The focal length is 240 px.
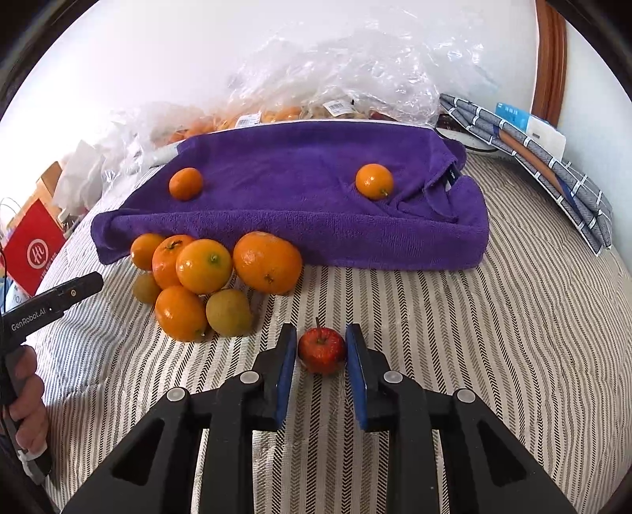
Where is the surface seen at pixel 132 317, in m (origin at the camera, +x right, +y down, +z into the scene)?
(-0.148, 0.038, 0.147)

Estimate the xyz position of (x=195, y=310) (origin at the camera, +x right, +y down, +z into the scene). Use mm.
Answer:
(-72, 23, 126)

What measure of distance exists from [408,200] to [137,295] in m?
0.23

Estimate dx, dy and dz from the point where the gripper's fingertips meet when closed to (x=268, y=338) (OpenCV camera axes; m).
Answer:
(-0.031, 0.003, 0.004)

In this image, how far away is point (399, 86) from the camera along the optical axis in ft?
0.94

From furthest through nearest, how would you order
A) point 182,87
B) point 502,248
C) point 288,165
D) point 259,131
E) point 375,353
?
point 182,87
point 259,131
point 288,165
point 502,248
point 375,353

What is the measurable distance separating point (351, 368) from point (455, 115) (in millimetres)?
388

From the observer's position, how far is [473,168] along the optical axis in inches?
10.16

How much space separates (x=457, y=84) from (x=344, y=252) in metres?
0.31

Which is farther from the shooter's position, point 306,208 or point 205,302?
point 306,208

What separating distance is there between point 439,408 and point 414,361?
5.5cm

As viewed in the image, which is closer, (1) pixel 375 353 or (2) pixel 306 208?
(1) pixel 375 353

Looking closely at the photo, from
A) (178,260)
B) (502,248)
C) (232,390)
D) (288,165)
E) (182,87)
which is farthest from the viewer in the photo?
(182,87)

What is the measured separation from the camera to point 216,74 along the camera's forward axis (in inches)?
13.24

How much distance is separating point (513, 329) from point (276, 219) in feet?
0.56

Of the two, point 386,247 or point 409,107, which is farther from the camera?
point 409,107

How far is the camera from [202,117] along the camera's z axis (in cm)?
40.8

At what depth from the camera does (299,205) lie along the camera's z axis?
206 mm

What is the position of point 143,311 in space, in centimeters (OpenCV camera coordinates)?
(-13.7, 3.3, 15.1)

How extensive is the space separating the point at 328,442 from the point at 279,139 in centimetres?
32.9

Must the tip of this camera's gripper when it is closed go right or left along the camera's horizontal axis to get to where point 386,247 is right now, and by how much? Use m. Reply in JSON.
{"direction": "right", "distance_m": 0.038}

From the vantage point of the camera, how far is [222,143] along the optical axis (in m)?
0.30

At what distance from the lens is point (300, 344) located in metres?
0.11

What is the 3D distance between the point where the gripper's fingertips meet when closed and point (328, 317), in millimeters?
14

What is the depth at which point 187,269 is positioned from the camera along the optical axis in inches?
4.79

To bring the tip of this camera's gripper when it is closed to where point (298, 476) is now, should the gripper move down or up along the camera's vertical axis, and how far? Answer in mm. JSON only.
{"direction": "down", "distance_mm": 58}

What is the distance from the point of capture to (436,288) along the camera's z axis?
0.14 metres
